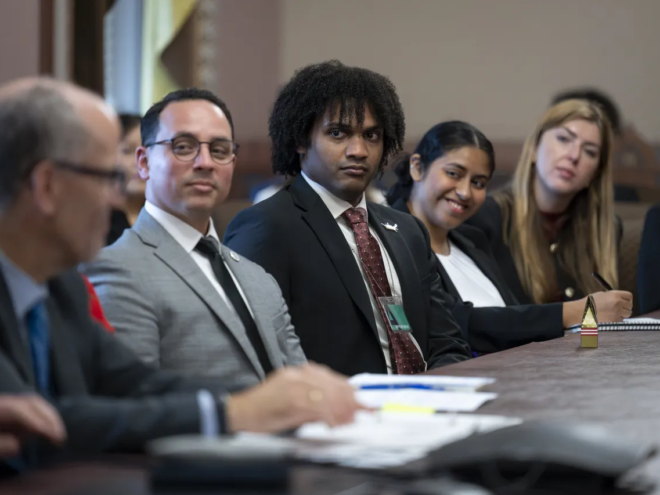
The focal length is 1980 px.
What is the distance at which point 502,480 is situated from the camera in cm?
201

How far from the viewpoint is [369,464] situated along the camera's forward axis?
2.06 metres

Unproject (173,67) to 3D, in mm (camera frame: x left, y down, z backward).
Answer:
(917, -1057, -11635)

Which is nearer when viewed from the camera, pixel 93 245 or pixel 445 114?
pixel 93 245

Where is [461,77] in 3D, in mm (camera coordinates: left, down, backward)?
(-876, -1136, -13248)

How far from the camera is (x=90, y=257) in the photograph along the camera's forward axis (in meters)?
2.66

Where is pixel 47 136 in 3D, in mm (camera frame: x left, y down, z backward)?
(366, -144, -2572)

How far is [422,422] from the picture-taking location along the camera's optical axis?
2.51 m

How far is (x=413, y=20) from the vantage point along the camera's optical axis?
13.4 metres

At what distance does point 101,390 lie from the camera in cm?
282

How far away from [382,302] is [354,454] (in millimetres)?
2937

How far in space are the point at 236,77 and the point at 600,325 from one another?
721 cm

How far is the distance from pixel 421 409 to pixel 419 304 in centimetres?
265

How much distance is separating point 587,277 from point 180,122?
3165 mm

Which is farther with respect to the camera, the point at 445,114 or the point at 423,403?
the point at 445,114

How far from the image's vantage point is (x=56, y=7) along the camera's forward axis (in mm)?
8641

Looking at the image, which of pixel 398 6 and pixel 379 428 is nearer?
pixel 379 428

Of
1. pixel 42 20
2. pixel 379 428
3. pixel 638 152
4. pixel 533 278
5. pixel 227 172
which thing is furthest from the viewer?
pixel 638 152

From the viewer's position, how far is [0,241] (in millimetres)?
2533

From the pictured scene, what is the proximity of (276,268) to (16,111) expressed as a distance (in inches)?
91.1

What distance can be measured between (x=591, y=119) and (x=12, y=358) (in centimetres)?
549

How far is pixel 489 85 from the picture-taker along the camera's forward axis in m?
13.2

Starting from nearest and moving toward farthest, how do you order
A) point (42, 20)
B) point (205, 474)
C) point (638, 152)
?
point (205, 474) < point (42, 20) < point (638, 152)
